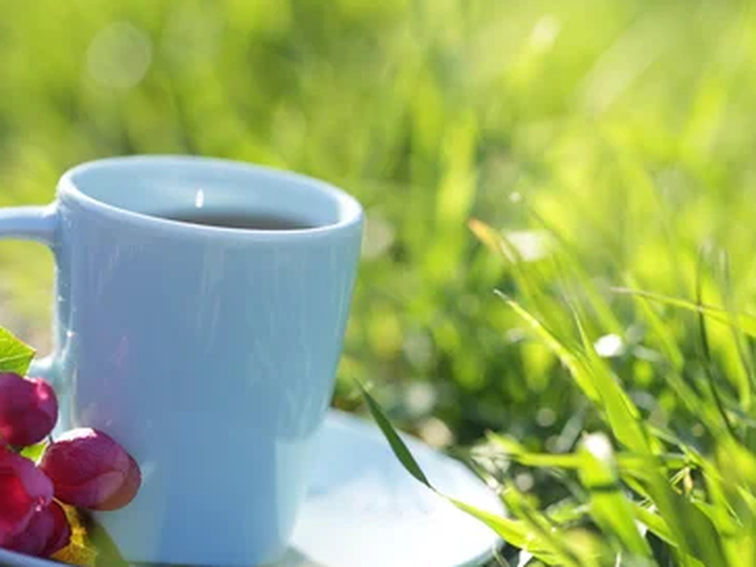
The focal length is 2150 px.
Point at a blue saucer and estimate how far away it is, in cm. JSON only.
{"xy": [325, 543], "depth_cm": 53.1}
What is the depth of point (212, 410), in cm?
49.8
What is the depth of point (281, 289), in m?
0.496
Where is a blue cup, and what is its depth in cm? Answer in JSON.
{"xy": [190, 339], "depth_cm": 49.2}
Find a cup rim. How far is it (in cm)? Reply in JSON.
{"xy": [237, 167], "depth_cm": 54.4}
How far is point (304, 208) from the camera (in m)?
0.536
